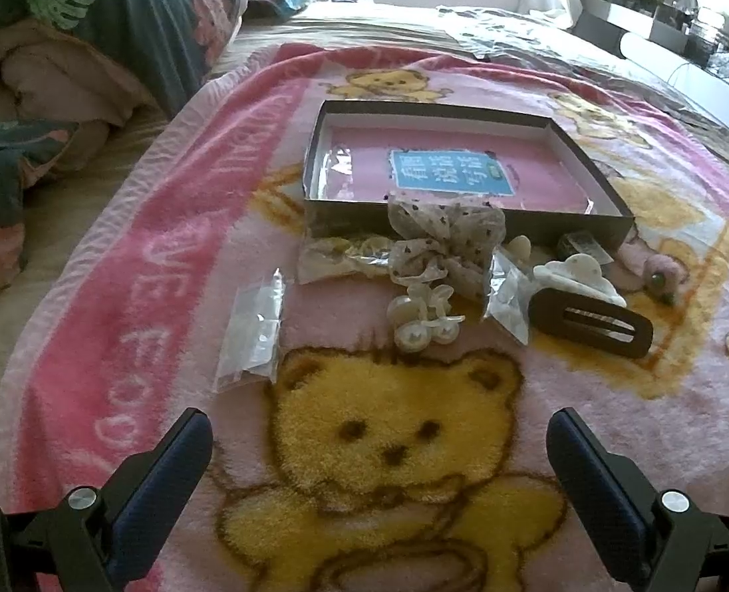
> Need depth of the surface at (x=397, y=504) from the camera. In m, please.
about 0.183 m
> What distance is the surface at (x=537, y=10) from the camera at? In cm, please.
about 215.9 cm
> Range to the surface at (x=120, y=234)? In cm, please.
about 33.0 cm
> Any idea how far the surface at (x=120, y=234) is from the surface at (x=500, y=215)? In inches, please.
about 12.9 in
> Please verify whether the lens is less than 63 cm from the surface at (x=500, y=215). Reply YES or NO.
YES
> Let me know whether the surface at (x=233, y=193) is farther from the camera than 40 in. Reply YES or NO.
NO
